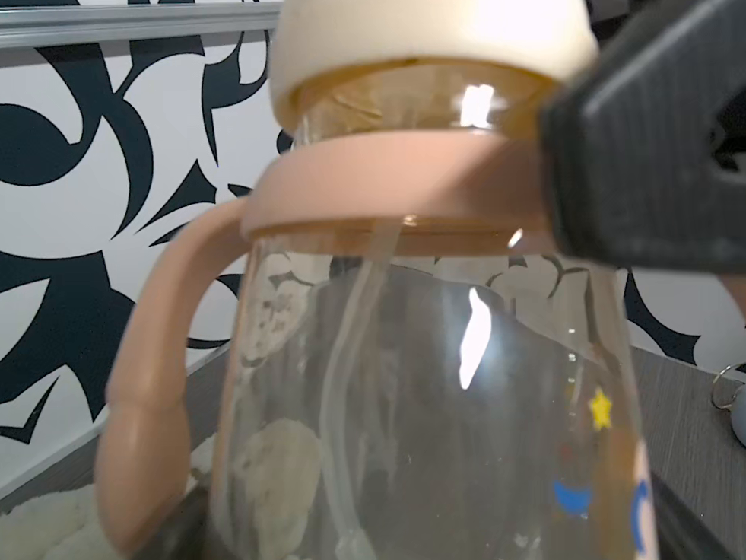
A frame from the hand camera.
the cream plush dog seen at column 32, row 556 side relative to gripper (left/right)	Left
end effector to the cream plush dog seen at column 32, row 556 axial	0.14 m
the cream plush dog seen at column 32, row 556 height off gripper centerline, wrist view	0.24 m down
